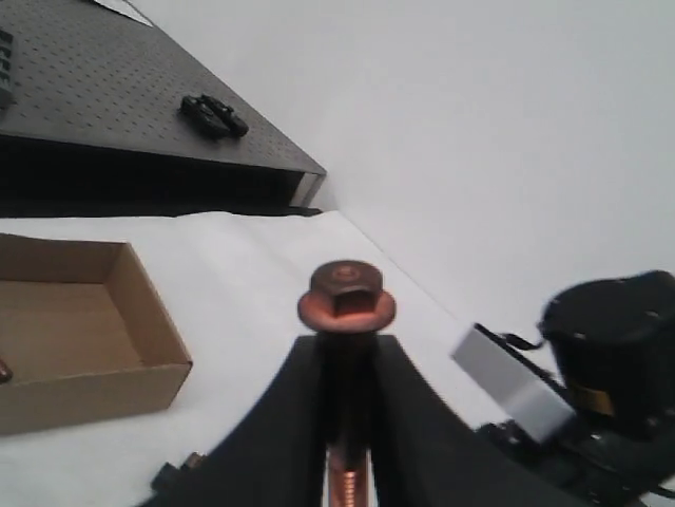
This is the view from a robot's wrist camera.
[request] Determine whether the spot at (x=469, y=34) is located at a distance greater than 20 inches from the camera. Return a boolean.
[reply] true
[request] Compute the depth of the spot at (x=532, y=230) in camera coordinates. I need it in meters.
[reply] It's 0.759 meters away.
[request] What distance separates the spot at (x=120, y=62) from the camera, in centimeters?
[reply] I'd estimate 84.5 centimeters.
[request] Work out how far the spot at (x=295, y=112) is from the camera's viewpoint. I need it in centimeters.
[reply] It's 99.5 centimeters away.
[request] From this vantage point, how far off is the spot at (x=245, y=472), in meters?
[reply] The depth is 0.067 meters.
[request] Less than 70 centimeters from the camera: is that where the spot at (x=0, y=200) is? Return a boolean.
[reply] true
